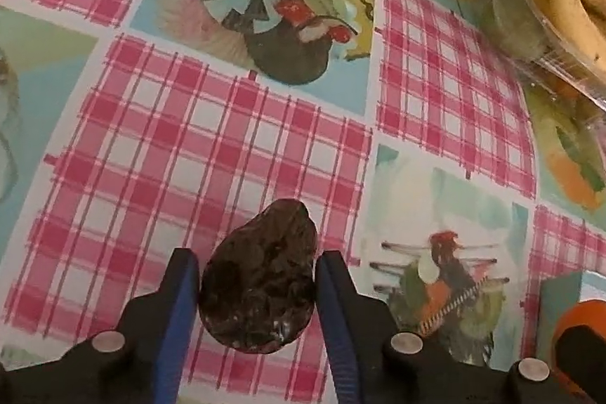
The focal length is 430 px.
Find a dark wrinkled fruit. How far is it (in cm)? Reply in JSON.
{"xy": [258, 282], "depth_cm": 11.1}
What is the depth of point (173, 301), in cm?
9.2
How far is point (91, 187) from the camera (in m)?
0.150
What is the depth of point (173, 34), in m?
0.182
